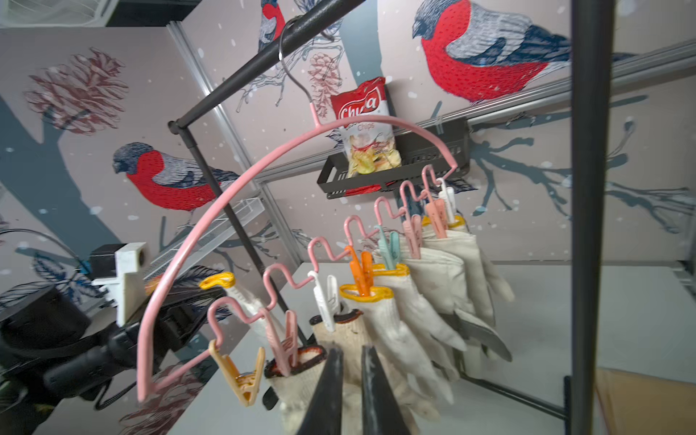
Estimate how much forward motion is left before the fingertips come level with the glove @ (x=395, y=339). Answer in centimeters. Just the number. 13.5
How much do the fingers need to go left or right to get in line with the glove @ (x=395, y=339) in centimeters? right 5.3
